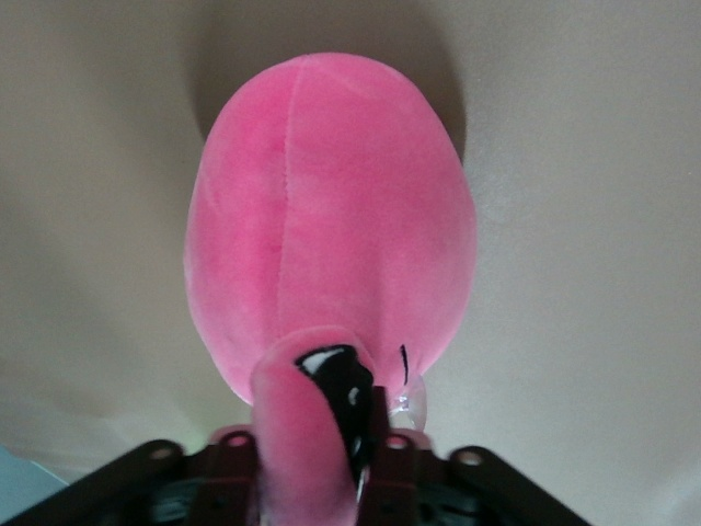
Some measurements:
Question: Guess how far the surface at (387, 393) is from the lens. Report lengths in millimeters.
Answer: 137 mm

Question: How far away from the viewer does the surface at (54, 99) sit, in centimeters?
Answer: 25.1 cm

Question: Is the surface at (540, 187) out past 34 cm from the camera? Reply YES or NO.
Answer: NO

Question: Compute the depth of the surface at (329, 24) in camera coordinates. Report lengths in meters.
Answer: 0.198 m

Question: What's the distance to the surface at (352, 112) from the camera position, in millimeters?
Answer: 153 mm

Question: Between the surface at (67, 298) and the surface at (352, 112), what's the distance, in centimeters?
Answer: 37.7 cm

